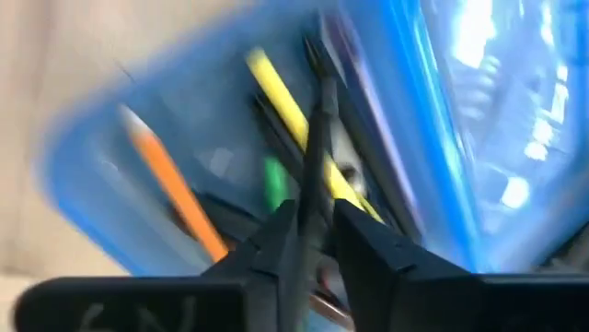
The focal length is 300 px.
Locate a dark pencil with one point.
x=317, y=138

